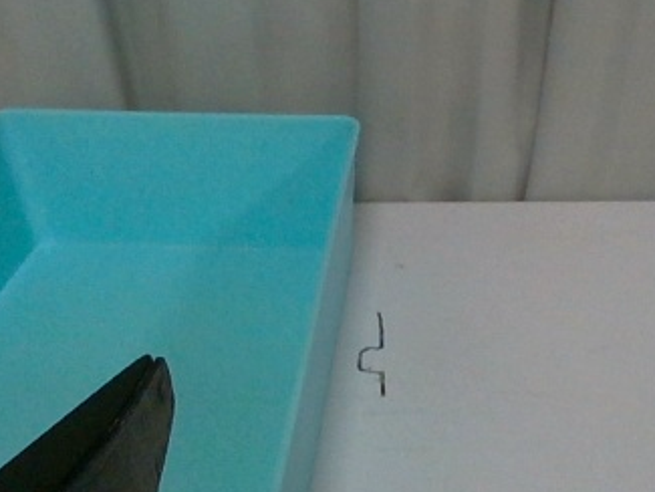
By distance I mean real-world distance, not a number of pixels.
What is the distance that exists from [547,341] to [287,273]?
0.174m

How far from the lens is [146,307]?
1.695 ft

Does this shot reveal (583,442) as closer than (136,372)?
No

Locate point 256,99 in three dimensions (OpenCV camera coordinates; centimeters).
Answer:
(-4.7, -9.9, 54.9)

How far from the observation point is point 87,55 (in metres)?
0.526

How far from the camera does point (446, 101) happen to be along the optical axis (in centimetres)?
53.7

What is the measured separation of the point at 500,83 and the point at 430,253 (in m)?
0.125

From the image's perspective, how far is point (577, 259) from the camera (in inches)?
21.33

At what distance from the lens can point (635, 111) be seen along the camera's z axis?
533 mm

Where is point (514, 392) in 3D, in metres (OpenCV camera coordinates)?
(0.104, 0.081, 0.444)

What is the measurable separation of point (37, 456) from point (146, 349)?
1.348 ft

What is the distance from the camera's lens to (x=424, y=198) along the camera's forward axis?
23.38 inches

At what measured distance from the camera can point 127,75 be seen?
548mm

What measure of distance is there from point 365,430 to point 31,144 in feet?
0.935

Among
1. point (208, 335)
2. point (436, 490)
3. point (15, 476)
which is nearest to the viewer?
point (15, 476)

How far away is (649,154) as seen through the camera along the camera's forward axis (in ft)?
1.830

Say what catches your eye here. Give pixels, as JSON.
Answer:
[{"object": "teal bin", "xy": [172, 182]}]

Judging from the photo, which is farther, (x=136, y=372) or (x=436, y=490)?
(x=436, y=490)
